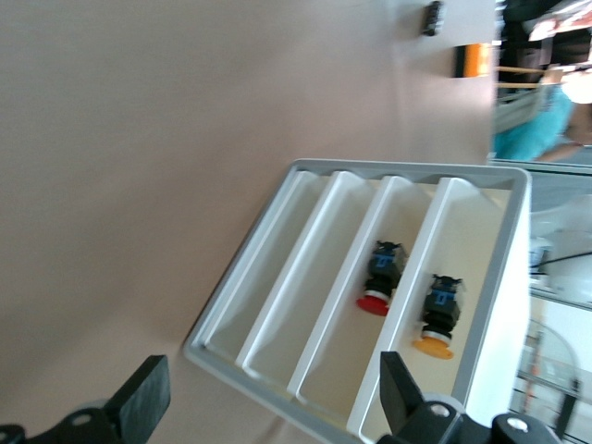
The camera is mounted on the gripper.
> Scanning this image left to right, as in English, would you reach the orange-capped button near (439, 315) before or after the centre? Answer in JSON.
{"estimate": "after"}
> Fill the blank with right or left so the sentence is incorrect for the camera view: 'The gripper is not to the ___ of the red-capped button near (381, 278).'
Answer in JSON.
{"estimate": "left"}
